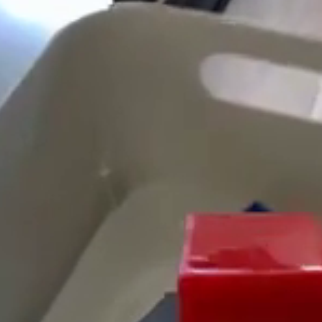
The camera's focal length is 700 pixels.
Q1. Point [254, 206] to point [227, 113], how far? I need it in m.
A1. 0.041

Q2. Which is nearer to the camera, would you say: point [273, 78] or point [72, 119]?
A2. point [72, 119]

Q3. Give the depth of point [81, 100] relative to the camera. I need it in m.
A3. 0.237

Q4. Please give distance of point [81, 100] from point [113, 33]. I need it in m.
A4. 0.025

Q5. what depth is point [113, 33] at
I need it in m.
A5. 0.231

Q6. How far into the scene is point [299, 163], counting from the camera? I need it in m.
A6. 0.239

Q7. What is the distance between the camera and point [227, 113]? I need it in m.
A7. 0.238

